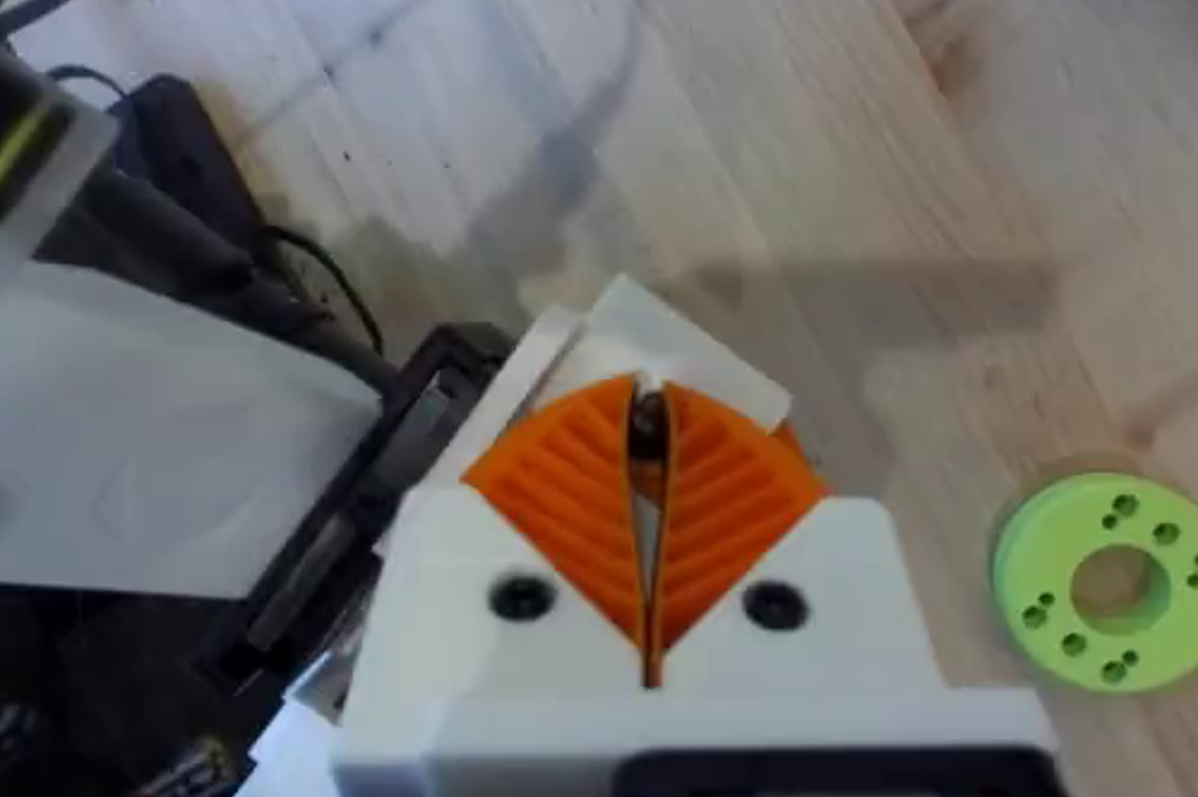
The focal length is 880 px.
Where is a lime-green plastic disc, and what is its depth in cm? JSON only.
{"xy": [1122, 654], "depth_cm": 35.7}
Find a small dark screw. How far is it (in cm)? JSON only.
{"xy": [774, 601], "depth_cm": 11.8}
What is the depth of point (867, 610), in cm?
11.3
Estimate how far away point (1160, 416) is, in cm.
36.2
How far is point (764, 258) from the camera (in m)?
0.378
